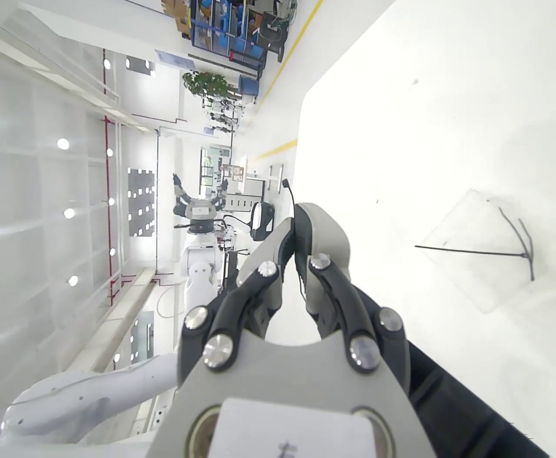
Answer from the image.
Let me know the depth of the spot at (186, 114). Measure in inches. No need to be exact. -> 239 inches
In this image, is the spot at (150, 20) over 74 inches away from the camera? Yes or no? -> yes
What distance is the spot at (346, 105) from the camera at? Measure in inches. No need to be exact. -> 19 inches
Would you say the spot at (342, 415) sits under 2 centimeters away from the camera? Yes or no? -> no
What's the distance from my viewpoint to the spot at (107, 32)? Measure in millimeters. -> 3460 millimeters
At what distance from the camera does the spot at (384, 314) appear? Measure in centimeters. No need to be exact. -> 7 centimeters
